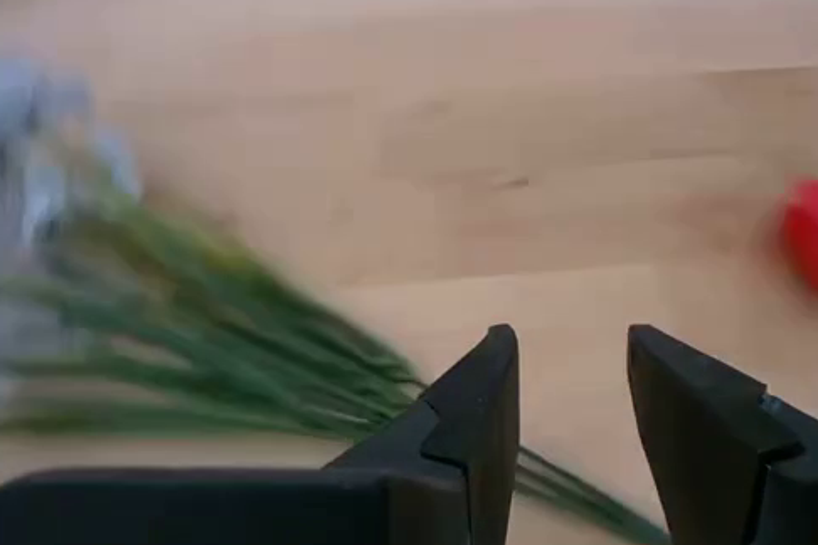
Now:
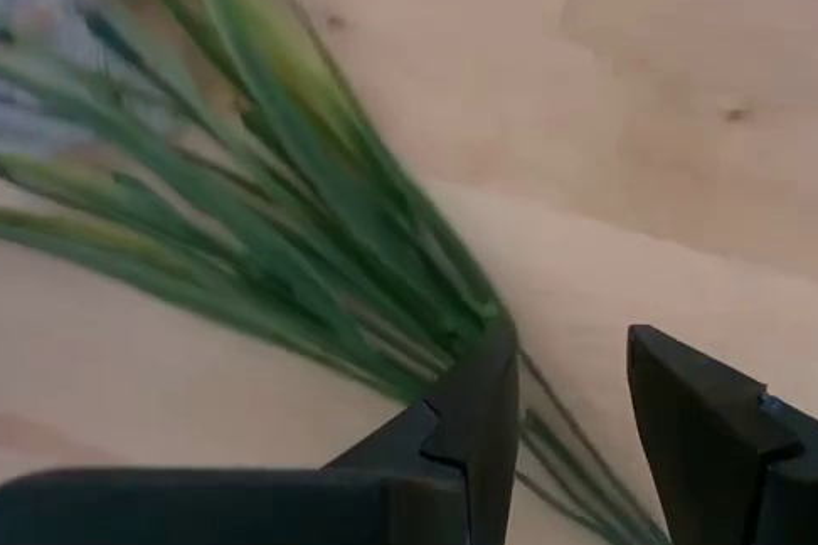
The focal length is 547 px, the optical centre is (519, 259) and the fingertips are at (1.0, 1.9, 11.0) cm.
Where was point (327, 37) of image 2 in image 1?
[229, 230]
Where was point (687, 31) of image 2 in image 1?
[464, 147]
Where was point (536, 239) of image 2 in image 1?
[409, 305]
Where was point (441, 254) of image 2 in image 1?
[344, 337]
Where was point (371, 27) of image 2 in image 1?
[256, 213]
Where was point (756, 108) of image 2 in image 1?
[528, 175]
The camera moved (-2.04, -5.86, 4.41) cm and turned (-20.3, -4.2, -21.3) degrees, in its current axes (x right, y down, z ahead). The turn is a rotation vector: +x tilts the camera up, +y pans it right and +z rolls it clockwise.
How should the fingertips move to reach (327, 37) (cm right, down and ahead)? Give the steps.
Match in image 1: (229, 230)
Lens distortion: small
Corrected for the turn = (229, 230) rotated by (20.3, 4.2, 21.3) degrees = (317, -78)
Parallax in y = -78 - 37 = -115 px
Pixels from centre = -78 - 259 = -337 px
Depth = (focal length * move down - pixels from centre * move ahead) / parallax = (547 * (-5.86) - (-337) * 4.41) / (-115) = (-3205.42 - (-1486.17)) / (-115) = -1719.25 / (-115) = 14.9 cm
Right of the camera = (x - centre x) * depth / focal length = (327 - 519) * 14.9 / 547 = -5.2 cm
Down from the camera = (y - centre y) * depth / focal length = (37 - 259) * 14.9 / 547 = -6.0 cm
From the fingertips = (right, down, depth) - fingertips = (-5.2, -6.0, 14.9) - (1.0, 1.9, 11.0) = (-6.2, -7.9, 3.9) cm
Is that point where the fingertips would close? no
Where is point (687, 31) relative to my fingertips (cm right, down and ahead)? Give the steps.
Match in image 1: (464, 147)
Lens distortion: small
Corrected for the turn = (464, 147) rotated by (20.3, 4.2, 21.3) degrees = (589, -83)
Parallax in y = -83 - 31 = -114 px
Pixels from centre = -83 - 259 = -342 px
Depth = (focal length * move down - pixels from centre * move ahead) / parallax = (547 * (-5.86) - (-342) * 4.41) / (-114) = (-3205.42 - (-1508.22)) / (-114) = -1697.2 / (-114) = 14.9 cm
Right of the camera = (x - centre x) * depth / focal length = (687 - 519) * 14.9 / 547 = 4.6 cm
Down from the camera = (y - centre y) * depth / focal length = (31 - 259) * 14.9 / 547 = -6.2 cm
From the fingertips = (right, down, depth) - fingertips = (4.6, -6.2, 14.9) - (1.0, 1.9, 11.0) = (3.6, -8.1, 3.9) cm
Is that point where the fingertips would close? no
